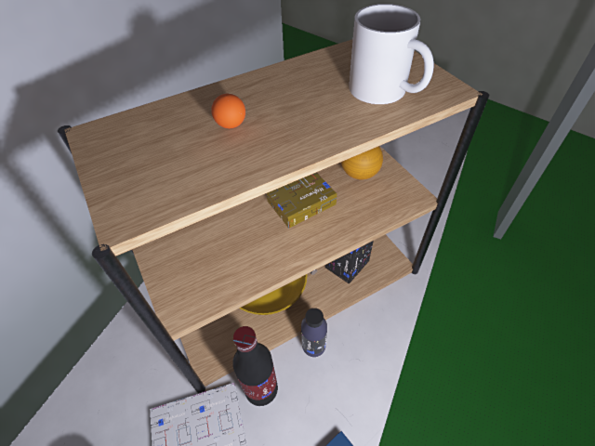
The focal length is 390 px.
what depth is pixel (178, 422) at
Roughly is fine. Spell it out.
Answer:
sixty-six centimetres
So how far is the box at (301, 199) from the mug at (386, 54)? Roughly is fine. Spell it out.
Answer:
twenty-seven centimetres
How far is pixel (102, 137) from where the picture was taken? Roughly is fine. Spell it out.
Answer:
forty-eight centimetres
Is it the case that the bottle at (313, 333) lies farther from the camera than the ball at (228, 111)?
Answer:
yes
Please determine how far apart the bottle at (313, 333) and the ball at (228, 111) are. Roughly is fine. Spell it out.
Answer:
thirty-nine centimetres
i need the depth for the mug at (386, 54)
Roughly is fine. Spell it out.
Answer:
forty-five centimetres
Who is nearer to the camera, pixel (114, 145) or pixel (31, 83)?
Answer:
pixel (114, 145)
